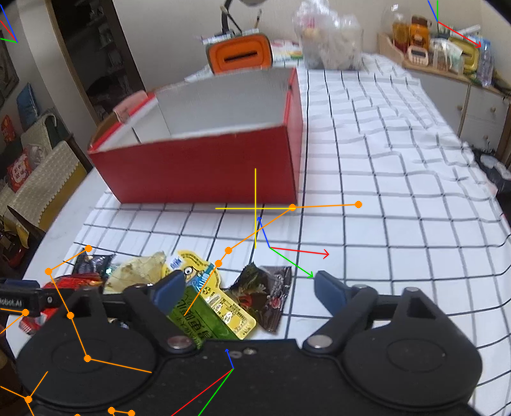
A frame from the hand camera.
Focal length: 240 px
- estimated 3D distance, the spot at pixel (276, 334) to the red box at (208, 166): 18.2 cm
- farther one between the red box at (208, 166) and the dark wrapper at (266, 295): The red box
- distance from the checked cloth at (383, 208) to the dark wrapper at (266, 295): 17.3 cm
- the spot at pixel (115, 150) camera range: 25.4 cm
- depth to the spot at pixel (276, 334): 18.8 cm
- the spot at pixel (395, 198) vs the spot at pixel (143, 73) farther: The spot at pixel (143, 73)
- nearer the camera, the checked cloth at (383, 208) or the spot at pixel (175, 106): The checked cloth at (383, 208)
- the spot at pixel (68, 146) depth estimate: 146.1 cm
